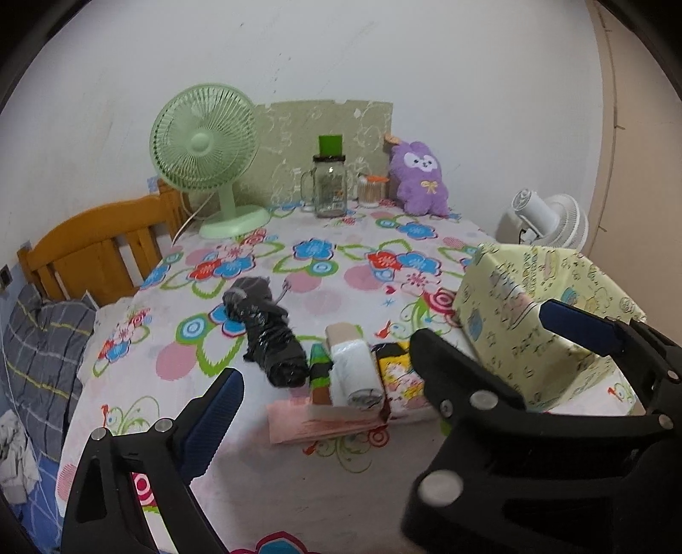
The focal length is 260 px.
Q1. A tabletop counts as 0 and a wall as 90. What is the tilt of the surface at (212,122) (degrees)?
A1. About 84°.

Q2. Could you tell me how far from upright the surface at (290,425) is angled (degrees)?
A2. About 83°.

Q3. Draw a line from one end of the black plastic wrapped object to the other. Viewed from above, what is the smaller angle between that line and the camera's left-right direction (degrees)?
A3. About 58°.

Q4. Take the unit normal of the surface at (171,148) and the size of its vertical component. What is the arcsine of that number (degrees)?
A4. About 2°.

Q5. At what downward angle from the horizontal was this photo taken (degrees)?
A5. About 33°.

